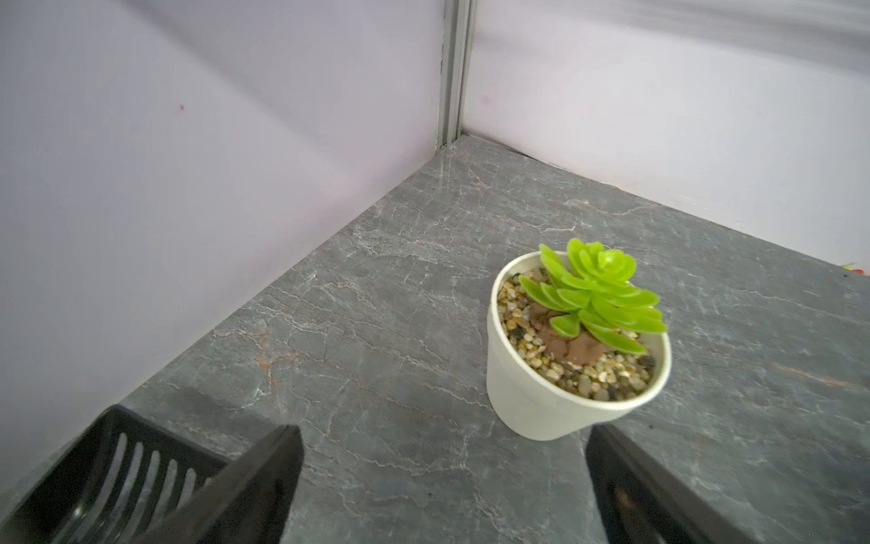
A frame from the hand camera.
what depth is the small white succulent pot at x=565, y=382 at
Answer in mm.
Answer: About 150 millimeters
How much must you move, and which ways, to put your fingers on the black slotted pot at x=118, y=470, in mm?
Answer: 169 millimeters to the left, 74 millimeters down and 36 millimeters forward
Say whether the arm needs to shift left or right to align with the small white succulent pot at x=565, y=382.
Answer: Right
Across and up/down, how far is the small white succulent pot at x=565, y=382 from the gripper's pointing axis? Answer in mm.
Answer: 62 millimeters to the right and 26 millimeters down
